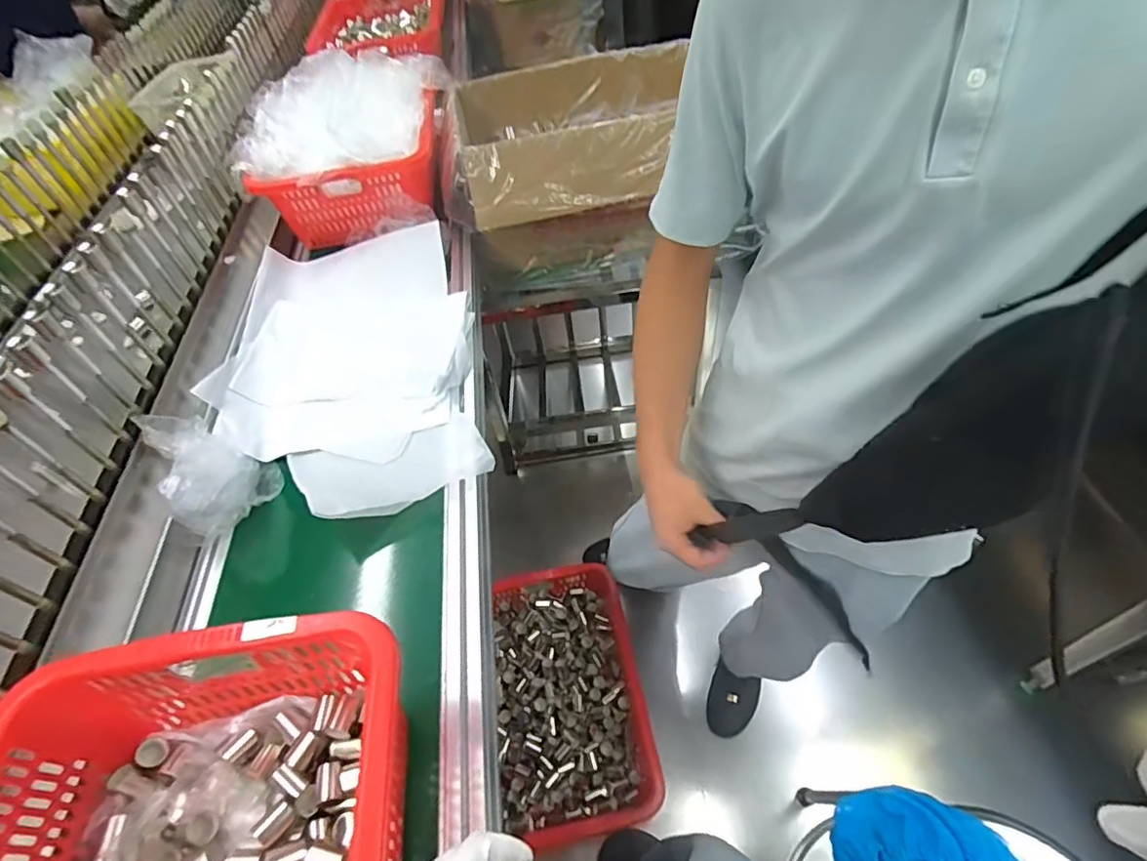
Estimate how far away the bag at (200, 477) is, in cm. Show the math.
Endpoints: (135, 417), (272, 500)
True size ≈ 23.0 cm
Apparent size = sqrt((272 - 135)^2 + (500 - 417)^2) = 160 px
Focal length ≈ 580 px
Depth = focal length * true size / apparent size = 580 * 23.0 / 160 = 83.4 cm
